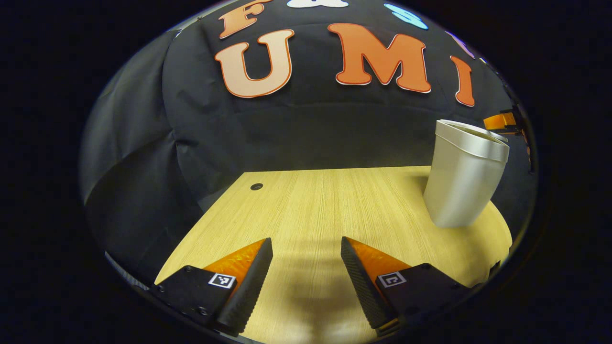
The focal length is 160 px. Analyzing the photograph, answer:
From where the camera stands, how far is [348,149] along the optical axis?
0.572 metres

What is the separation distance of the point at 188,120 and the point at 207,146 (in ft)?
0.513

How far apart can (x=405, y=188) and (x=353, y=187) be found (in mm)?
207

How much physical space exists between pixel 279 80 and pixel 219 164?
1.546 feet

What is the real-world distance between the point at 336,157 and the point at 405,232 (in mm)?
406

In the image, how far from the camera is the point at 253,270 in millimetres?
86

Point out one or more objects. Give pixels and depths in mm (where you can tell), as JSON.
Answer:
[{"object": "wooden desktop", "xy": [330, 210], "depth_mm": 436}, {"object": "white garbage bin", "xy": [461, 179]}]

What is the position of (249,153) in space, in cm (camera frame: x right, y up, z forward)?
(-23.9, 10.4, 61.5)

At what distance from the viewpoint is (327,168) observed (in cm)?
64.2

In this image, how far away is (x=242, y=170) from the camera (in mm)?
670

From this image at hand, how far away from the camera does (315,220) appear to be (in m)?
0.404

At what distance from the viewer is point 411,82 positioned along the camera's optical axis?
1.124 feet

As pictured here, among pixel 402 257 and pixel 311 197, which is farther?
pixel 311 197

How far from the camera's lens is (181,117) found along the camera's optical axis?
403 mm

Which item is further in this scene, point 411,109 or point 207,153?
point 207,153

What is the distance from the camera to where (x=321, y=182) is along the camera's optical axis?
1.879 ft

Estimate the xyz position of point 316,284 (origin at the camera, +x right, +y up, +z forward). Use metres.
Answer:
(0.022, -0.246, 0.230)

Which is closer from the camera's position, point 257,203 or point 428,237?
point 428,237
